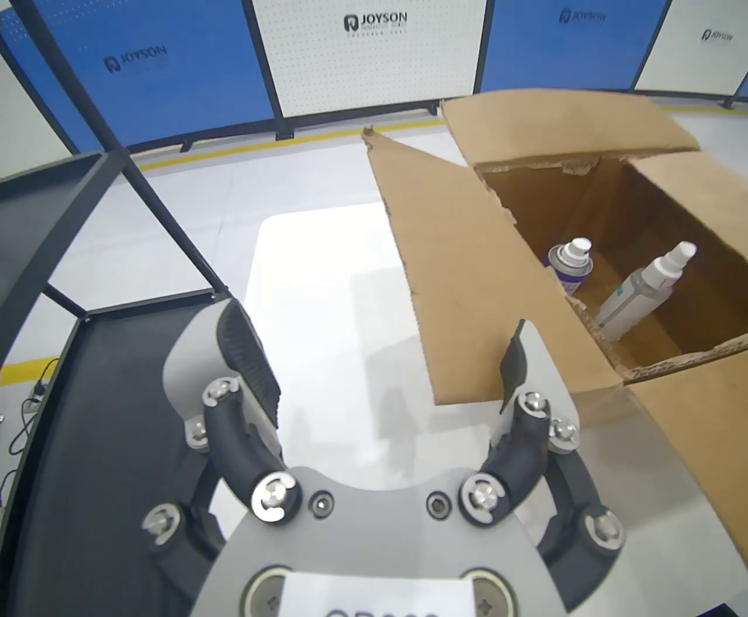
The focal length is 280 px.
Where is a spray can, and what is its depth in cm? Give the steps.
Position in the image: (570, 259)
Edge pixels: (562, 244), (586, 278)
Apparent span = √((586 - 562)² + (278 - 244)²) = 42 px
Actual span ≈ 4.1 cm
Distance = focal length · actual span / apparent span = 280 · 4.1 / 42 = 27.3 cm
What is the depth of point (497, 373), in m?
0.129
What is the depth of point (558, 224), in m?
0.353
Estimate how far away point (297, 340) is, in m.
0.352
